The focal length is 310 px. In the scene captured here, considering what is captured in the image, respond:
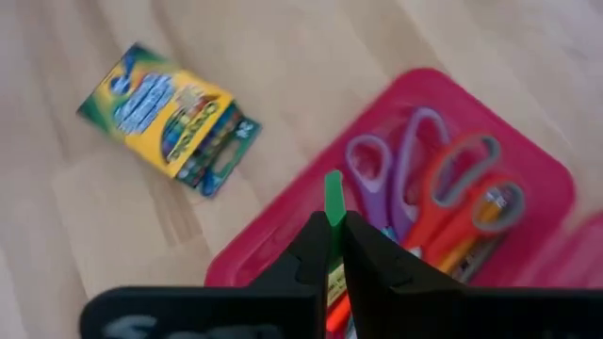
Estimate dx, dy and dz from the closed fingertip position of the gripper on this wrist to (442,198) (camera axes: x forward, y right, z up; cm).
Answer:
(8.8, 7.9, 0.1)

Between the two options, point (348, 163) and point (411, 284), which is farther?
point (348, 163)

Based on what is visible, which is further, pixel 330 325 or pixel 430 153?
pixel 430 153

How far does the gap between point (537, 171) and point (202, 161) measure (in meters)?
0.228

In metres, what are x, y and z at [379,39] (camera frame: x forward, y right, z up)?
(0.261, 0.065, 0.113)

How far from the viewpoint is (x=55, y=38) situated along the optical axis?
0.884 ft

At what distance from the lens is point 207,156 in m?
0.222

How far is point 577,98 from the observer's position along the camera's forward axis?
24.4 cm

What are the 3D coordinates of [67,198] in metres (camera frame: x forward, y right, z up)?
(0.235, -0.183, -0.021)

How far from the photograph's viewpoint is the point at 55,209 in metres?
0.233

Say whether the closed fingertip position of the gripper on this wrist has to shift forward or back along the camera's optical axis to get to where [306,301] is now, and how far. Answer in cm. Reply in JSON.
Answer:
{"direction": "back", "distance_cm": 7.4}

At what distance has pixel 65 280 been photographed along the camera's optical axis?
22.0 centimetres

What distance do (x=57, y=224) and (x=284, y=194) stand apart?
0.575ft

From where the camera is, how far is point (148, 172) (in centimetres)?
23.8

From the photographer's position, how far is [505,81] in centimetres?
24.9

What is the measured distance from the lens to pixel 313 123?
24.5cm

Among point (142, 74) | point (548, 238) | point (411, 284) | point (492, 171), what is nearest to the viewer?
point (411, 284)

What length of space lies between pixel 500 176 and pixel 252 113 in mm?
186

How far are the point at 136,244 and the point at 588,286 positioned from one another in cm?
29.3

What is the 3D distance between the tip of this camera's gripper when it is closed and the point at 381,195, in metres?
0.107

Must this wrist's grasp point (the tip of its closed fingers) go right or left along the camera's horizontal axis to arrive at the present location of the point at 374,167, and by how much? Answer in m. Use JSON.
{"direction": "right", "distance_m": 0.040}

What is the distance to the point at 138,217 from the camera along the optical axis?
0.754 ft

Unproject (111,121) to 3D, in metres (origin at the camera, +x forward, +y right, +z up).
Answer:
(0.221, -0.140, 0.036)

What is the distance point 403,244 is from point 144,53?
235mm

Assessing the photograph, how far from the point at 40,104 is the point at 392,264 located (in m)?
0.314

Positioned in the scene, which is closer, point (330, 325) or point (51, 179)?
point (330, 325)

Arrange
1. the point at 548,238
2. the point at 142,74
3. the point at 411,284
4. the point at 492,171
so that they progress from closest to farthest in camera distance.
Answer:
the point at 411,284 → the point at 548,238 → the point at 492,171 → the point at 142,74
